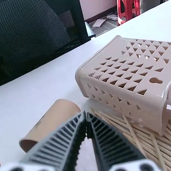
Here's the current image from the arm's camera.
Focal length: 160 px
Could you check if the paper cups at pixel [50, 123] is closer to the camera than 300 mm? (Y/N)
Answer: Y
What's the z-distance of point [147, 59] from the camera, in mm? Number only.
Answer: 232
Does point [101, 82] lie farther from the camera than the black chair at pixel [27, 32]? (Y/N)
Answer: N
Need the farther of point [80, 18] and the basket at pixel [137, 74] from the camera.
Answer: point [80, 18]
